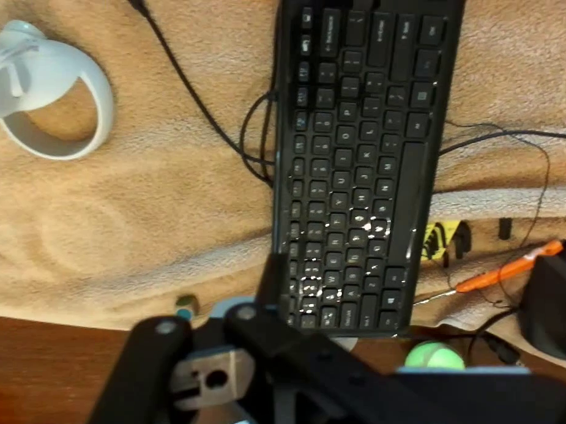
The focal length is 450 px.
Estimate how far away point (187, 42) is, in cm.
36.7
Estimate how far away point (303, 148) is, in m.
0.37
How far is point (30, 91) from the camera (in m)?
0.33
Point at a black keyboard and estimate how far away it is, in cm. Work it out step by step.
Position in the image: (364, 68)
Edge pixels: (276, 165), (435, 168)
Size in the image = √((435 - 276)² + (168 - 165)²) = 159 px
Real size ≈ 13.4 cm
Distance from the camera = focal length × real size / size in the image = 450 × 13.4 / 159 = 37.9 cm
